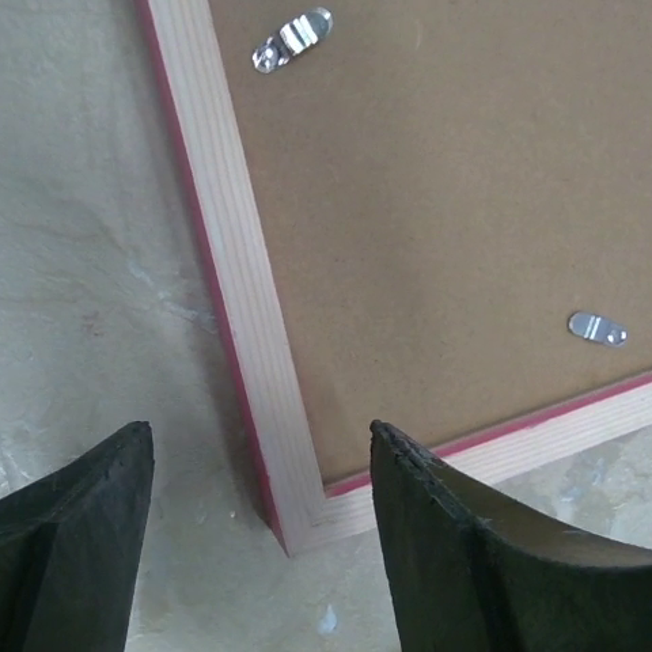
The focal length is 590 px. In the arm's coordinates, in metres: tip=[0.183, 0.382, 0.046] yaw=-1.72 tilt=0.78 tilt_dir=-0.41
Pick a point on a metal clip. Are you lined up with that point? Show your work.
Metal clip: at (591, 326)
Going straight down, the gripper lands at: (250, 427)
Error right in the image ≈ 0.117 m
Error up in the image ≈ 0.026 m
Image right, in the arm's axes = (cos(yaw), sin(yaw)) = (cos(-1.72), sin(-1.72)) = (-0.149, -0.989)
Image up, in the arm's axes = (-sin(yaw), cos(yaw)) = (0.989, -0.149)
Move = error right · image right + error up · image up = 0.117 · (-0.149, -0.989) + 0.026 · (0.989, -0.149) = (0.008, -0.120) m
New position = tip + move = (0.183, 0.382) + (0.008, -0.120) = (0.191, 0.262) m
Distance to move = √(0.008² + (-0.120)²) = 0.120 m
Lined up (within 0.02 m)? 0.120 ≥ 0.02, so no
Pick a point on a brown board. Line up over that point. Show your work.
Brown board: at (527, 162)
Going straight down, the gripper lands at: (250, 427)
Error right in the image ≈ 0.092 m
Error up in the image ≈ 0.078 m
Image right, in the arm's axes = (cos(yaw), sin(yaw)) = (cos(-1.72), sin(-1.72)) = (-0.149, -0.989)
Image up, in the arm's axes = (-sin(yaw), cos(yaw)) = (0.989, -0.149)
Move = error right · image right + error up · image up = 0.092 · (-0.149, -0.989) + 0.078 · (0.989, -0.149) = (0.063, -0.103) m
New position = tip + move = (0.183, 0.382) + (0.063, -0.103) = (0.246, 0.279) m
Distance to move = √(0.063² + (-0.103)²) = 0.121 m
Lined up already (within 0.02 m)? 0.121 ≥ 0.02, so no
